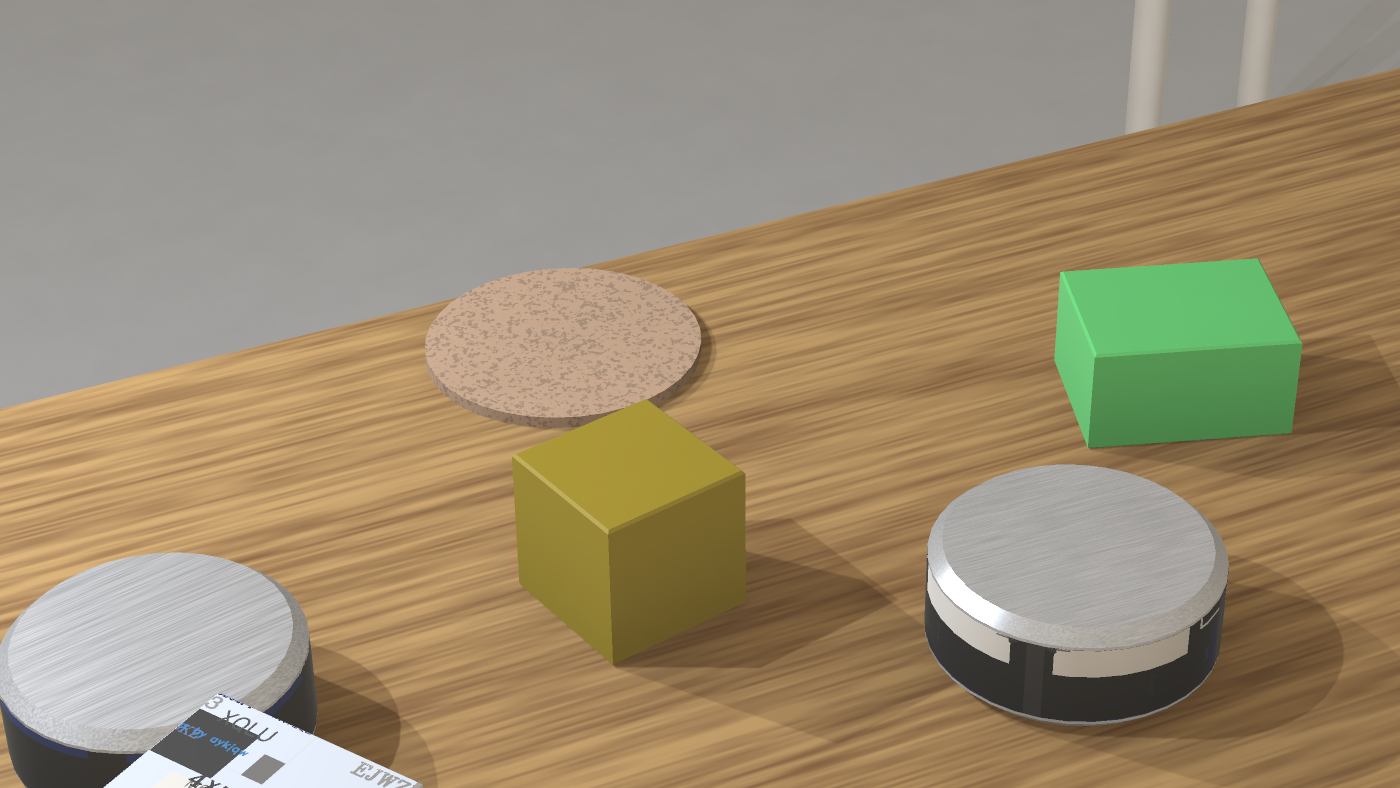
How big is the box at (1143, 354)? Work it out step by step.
Physical size ≈ 8.2 cm
Edges: (1055, 361), (1301, 344)
Apparent size = √((1301 − 1055)² + (361 − 344)²) = 247 px
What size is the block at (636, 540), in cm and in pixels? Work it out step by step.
Physical size ≈ 6.6 cm
Edges: (587, 424), (676, 633)
Apparent size = √((676 − 587)² + (633 − 424)²) = 227 px
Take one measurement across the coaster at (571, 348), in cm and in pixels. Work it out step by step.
Physical size ≈ 9.2 cm
Edges: (425, 348), (700, 348)
Apparent size = 700 − 425 = 275 px
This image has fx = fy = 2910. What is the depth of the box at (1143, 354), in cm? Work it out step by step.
Depth = focal length × physical size / apparent size = 2910 × 8.2 / 247 = 96.6 cm
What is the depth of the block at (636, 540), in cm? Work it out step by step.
Depth = focal length × physical size / apparent size = 2910 × 6.6 / 227 = 84.6 cm
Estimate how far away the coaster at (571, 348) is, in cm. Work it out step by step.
Depth = focal length × physical size / apparent size = 2910 × 9.2 / 275 = 97.4 cm
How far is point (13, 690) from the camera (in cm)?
77.6
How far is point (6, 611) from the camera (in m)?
0.86
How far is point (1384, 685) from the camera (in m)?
0.82
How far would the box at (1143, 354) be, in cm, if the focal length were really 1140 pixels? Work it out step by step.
Depth = focal length × physical size / apparent size = 1140 × 8.2 / 247 = 37.8 cm
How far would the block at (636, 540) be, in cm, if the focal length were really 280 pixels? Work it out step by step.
Depth = focal length × physical size / apparent size = 280 × 6.6 / 227 = 8.1 cm
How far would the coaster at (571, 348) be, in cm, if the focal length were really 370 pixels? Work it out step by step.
Depth = focal length × physical size / apparent size = 370 × 9.2 / 275 = 12.4 cm
